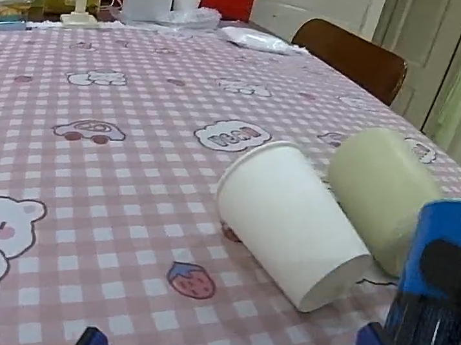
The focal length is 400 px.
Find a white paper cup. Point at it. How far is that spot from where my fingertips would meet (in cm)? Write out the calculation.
Where the fingertips would meet: at (230, 331), depth ≈ 13.1 cm
White paper cup: at (272, 195), depth ≈ 22.5 cm
Ahead = object depth − fingertip depth = 22.5 − 13.1 = 9.4 cm
Right of the fingertips ≈ 2.4 cm
Down from the fingertips ≈ -5.3 cm
Distance = √(ahead² + right² + down²) = √(9.4² + 2.4² + (-5.3)²) = 11.1 cm
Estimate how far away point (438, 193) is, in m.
0.26
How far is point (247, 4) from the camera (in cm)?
106.8
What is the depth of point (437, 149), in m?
0.57
